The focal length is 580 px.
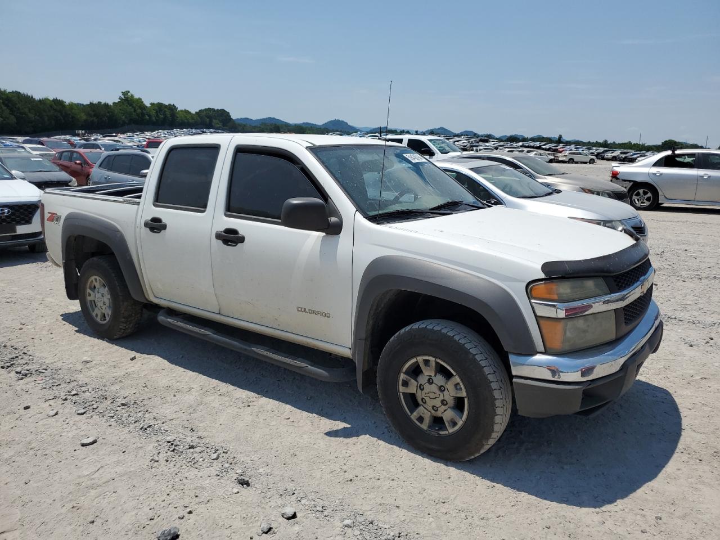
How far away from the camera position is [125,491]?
10.2 feet

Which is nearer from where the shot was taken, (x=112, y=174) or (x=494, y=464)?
(x=494, y=464)

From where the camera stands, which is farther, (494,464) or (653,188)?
(653,188)

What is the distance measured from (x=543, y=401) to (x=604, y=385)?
0.36 meters

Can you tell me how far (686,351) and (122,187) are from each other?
581 cm

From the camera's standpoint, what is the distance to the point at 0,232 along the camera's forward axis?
873cm

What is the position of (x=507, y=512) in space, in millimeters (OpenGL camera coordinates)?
(751, -1239, -2947)

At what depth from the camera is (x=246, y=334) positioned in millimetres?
5195

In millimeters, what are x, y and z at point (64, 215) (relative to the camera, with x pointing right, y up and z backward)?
(-2830, 521, -5539)

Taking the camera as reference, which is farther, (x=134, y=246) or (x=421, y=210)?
(x=134, y=246)

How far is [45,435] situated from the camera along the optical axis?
3.71m

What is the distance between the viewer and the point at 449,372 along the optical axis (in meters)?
3.27

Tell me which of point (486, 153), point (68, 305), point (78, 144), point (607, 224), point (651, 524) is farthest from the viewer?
point (78, 144)

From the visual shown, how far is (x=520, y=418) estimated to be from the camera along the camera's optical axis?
3.91m

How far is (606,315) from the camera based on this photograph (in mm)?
3115

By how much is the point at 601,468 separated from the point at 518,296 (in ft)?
3.96

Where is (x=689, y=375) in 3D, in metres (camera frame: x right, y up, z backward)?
(2.61, -0.84, -4.58)

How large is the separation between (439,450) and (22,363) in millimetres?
3675

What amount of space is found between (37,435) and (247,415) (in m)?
1.33

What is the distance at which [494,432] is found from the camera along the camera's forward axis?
3.13m

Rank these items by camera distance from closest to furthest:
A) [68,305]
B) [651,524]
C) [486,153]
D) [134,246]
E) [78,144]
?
[651,524] → [134,246] → [68,305] → [486,153] → [78,144]

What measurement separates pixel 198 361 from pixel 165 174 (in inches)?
63.0

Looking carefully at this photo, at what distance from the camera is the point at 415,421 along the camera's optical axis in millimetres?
3402
